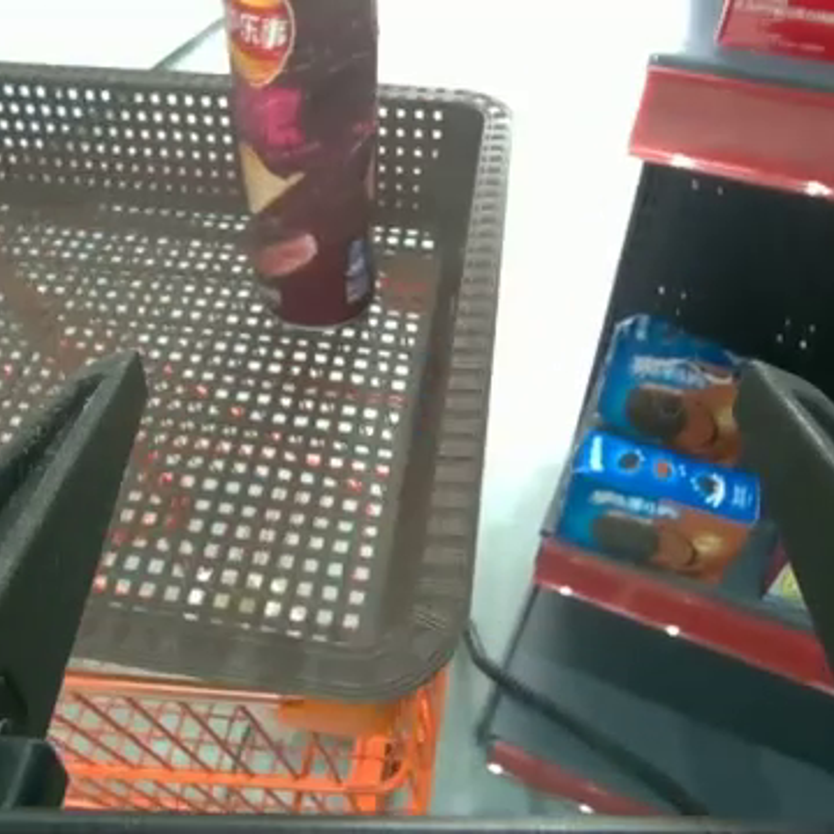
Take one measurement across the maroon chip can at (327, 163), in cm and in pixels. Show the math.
Actual size: about 5.9 cm
Opposite edges: (242, 163), (374, 163)
Apparent size = 374 - 242 = 132 px
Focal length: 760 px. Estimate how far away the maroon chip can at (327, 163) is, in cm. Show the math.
Depth = focal length * actual size / apparent size = 760 * 5.9 / 132 = 34.0 cm
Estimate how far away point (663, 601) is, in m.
0.587
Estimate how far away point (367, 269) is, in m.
0.387
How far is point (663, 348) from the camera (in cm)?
62.7
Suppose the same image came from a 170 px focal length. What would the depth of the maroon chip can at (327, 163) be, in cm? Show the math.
Depth = focal length * actual size / apparent size = 170 * 5.9 / 132 = 7.6 cm
